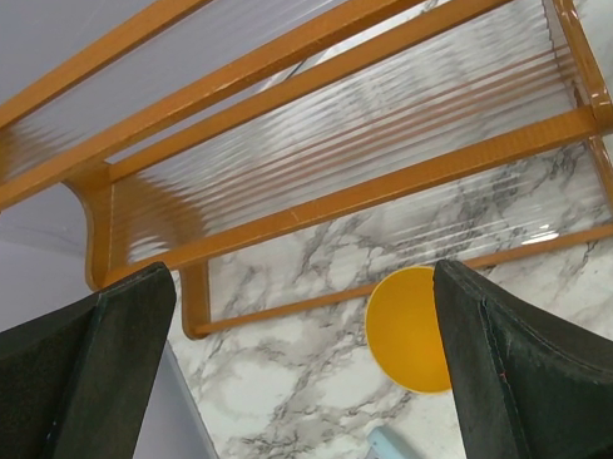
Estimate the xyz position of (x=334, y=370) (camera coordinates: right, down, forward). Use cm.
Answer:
(3.0, 15.1, 53.3)

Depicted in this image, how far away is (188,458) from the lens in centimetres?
60.6

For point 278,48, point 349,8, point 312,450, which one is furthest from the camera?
point 312,450

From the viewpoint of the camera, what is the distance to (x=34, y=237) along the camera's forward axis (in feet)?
2.238

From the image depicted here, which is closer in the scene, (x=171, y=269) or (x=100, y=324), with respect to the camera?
(x=100, y=324)

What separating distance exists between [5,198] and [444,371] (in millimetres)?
366

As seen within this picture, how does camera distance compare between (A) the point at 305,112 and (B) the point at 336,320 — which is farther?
(A) the point at 305,112

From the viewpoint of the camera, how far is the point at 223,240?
0.448 m

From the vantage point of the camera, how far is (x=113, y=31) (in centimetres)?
37.3

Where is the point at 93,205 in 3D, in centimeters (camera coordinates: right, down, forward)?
(-23.0, -2.7, 53.9)

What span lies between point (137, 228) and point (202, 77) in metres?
0.280

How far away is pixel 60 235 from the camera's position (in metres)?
0.710

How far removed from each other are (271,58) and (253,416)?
432 mm

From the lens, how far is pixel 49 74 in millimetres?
412

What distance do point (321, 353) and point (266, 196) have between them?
21.4 centimetres

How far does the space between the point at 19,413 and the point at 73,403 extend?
1.6 cm

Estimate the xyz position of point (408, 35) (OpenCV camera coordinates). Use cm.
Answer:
(8.4, -15.9, 39.5)

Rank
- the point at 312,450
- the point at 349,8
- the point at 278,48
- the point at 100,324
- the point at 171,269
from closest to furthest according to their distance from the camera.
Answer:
the point at 100,324
the point at 349,8
the point at 278,48
the point at 171,269
the point at 312,450

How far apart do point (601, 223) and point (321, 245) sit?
0.289 metres

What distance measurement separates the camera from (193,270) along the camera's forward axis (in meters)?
0.644

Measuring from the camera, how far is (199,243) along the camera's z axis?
46.4 cm

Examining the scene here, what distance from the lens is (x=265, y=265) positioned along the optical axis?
2.021ft

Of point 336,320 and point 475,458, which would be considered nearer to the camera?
point 475,458
